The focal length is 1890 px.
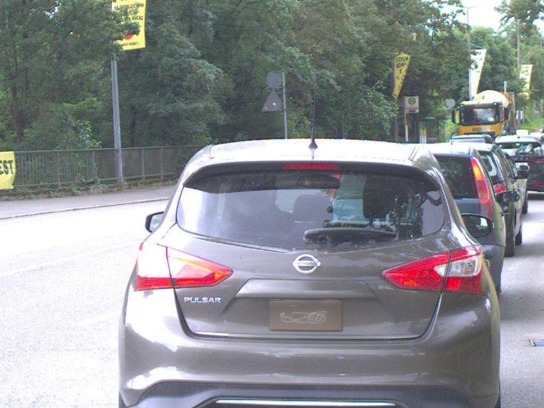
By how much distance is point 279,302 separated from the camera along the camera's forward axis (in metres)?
8.19

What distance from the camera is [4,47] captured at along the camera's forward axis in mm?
54695

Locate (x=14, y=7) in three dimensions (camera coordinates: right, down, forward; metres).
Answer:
(-6.87, -5.22, 50.17)

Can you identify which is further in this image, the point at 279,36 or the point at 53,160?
the point at 279,36

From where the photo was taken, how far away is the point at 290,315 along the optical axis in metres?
8.17

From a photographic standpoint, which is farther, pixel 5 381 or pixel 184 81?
pixel 184 81

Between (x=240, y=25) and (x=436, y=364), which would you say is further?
(x=240, y=25)

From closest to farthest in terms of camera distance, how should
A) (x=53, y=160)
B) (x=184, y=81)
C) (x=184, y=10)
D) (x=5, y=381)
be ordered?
(x=5, y=381) < (x=53, y=160) < (x=184, y=10) < (x=184, y=81)

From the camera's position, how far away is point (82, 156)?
1966 inches

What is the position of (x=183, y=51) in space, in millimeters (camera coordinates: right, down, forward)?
(-2786, -4757, 59159)

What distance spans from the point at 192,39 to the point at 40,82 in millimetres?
8566

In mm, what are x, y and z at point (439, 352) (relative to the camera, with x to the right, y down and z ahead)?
(733, 645, 8302)

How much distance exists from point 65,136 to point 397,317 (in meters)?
42.2

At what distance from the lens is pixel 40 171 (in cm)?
4845

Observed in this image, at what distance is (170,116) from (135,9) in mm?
8062

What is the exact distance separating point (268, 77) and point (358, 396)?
64277mm

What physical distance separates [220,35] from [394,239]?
5617 centimetres

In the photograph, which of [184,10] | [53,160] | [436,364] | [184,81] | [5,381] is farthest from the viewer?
[184,81]

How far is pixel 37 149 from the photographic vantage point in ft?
164

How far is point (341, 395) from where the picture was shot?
8075mm

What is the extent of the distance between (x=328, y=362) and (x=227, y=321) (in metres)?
0.49

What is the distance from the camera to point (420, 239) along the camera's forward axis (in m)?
8.38

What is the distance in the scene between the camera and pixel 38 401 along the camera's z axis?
1113cm
